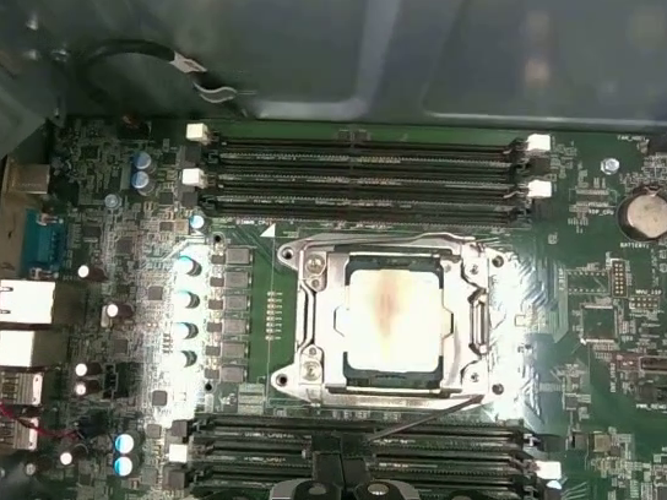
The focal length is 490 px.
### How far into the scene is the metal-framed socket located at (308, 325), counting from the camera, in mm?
213 mm

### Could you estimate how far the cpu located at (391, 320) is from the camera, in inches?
8 in

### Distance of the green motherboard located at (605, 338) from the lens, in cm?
22 cm

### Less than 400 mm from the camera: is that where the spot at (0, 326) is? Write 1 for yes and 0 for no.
1

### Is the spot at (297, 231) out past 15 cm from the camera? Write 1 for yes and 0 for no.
1

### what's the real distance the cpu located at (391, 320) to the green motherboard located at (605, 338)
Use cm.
10 cm

